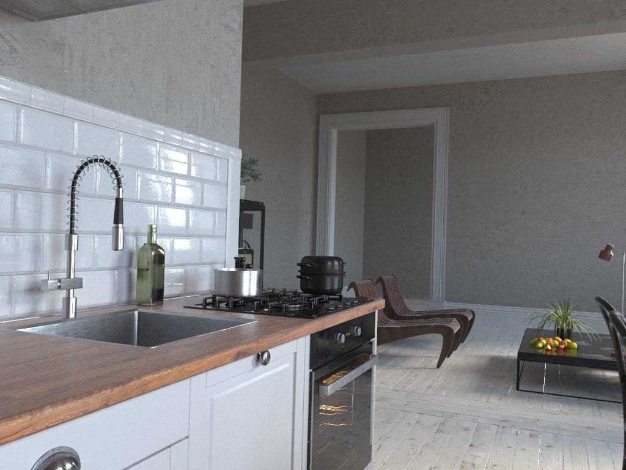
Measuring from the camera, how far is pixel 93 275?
1767mm

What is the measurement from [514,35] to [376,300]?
3067 mm

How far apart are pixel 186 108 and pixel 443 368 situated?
3.41 meters

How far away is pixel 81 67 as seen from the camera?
1.76 metres

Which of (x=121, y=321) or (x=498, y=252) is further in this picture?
(x=498, y=252)

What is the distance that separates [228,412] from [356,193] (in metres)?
8.81

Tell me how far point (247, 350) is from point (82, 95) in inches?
42.1

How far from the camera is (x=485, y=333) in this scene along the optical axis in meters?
6.64

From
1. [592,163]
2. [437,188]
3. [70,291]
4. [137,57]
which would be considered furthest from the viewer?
[437,188]

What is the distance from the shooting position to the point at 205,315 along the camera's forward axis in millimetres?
1684

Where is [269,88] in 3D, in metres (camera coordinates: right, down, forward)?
(-0.85, -1.87, 6.90)

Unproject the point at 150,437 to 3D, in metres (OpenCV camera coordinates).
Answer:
(-0.35, 0.38, 1.01)

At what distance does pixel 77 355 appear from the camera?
1.08 metres

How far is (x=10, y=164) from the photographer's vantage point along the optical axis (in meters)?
1.49

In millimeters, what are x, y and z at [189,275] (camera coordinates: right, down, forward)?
(-606, 168, 2231)

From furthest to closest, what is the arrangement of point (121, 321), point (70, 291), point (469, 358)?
point (469, 358) → point (121, 321) → point (70, 291)

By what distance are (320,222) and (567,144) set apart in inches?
140

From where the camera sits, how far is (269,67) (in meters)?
5.33

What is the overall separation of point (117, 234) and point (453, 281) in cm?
635

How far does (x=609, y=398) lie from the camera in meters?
3.97

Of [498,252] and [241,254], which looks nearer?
[241,254]

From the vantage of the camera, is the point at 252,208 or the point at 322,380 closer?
the point at 322,380

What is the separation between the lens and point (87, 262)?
68.6 inches
